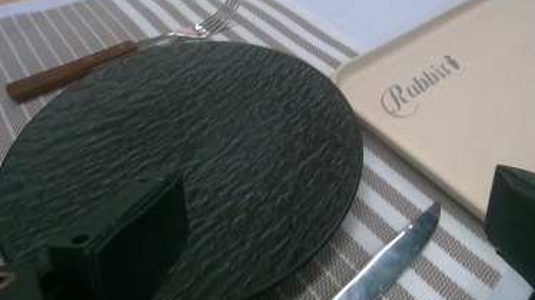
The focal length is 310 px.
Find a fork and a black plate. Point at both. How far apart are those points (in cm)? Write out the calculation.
Fork: at (52, 79), depth ≈ 24.2 cm
Black plate: at (223, 112), depth ≈ 22.4 cm
Difference in the image plane ≈ 14.3 cm
Depth difference = 24.2 − 22.4 = 1.8 cm
Straight-line distance = √(difference in the image plane² + depth difference²) = √(14.3² + 1.8²) = 14.4 cm
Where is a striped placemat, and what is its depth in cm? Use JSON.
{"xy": [435, 299], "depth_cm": 16.0}
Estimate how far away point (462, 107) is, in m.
0.25
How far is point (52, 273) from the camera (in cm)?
5.5
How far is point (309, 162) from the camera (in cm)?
19.3
